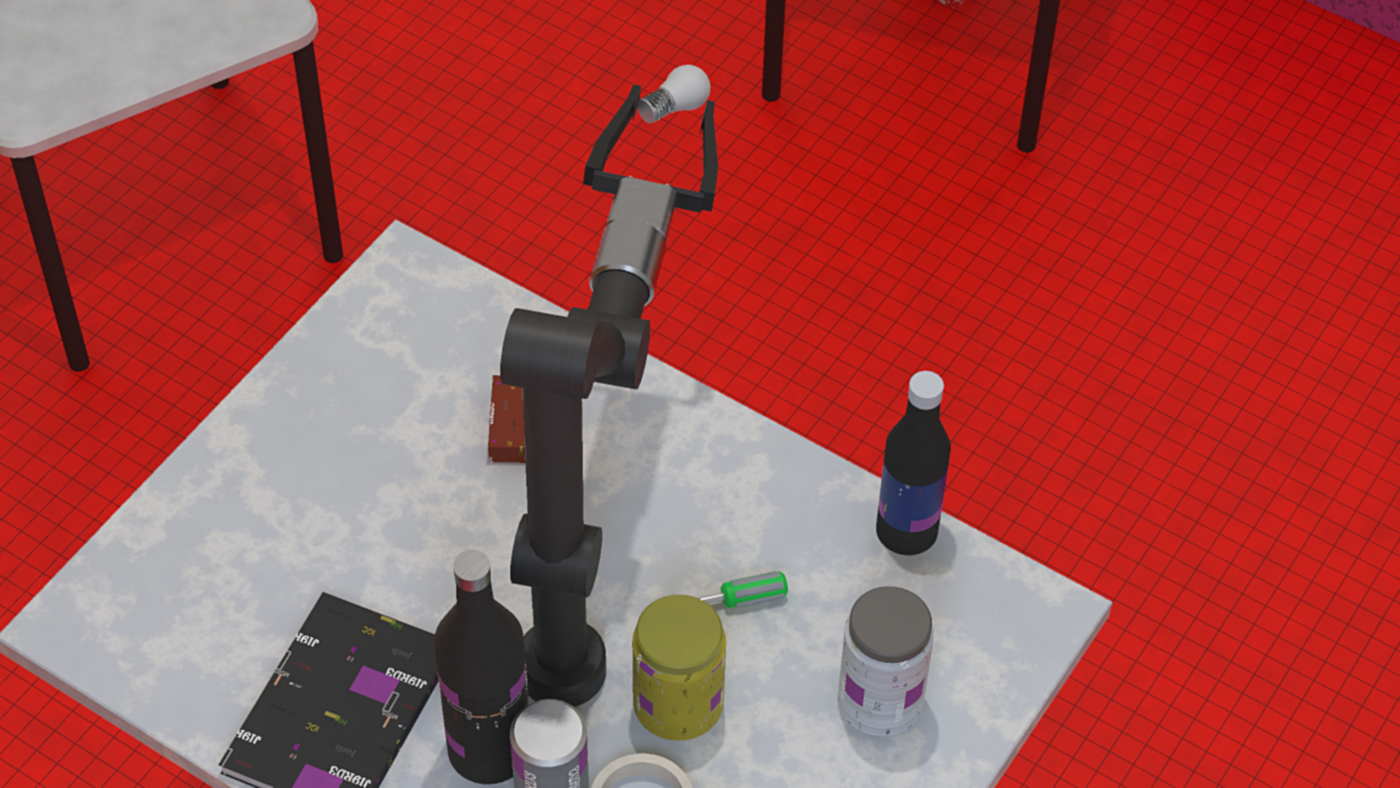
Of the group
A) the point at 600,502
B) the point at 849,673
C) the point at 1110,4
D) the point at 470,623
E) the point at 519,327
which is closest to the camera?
the point at 519,327

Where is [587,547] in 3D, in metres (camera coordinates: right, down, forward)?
(-0.096, 0.131, 2.313)

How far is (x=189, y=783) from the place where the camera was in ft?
10.805

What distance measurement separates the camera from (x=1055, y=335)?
12.219 ft

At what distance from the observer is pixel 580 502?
2271mm

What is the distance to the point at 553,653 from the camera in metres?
2.430

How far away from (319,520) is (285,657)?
164 mm

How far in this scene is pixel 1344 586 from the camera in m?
3.487

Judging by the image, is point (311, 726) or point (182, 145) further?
point (182, 145)

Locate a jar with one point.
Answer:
(678, 667)

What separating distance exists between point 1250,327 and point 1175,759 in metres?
0.697

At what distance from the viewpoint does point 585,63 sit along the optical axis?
4.017 m

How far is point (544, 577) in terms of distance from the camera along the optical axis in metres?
2.321

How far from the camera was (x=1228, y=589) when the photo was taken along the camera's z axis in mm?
3481

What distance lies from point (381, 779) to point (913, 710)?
1.576ft

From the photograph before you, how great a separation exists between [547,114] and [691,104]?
4.684 feet

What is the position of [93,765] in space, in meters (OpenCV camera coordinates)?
(-0.738, 0.452, 3.306)

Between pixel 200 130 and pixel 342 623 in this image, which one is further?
pixel 200 130

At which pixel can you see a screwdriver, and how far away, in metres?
[750, 590], 2.529 metres
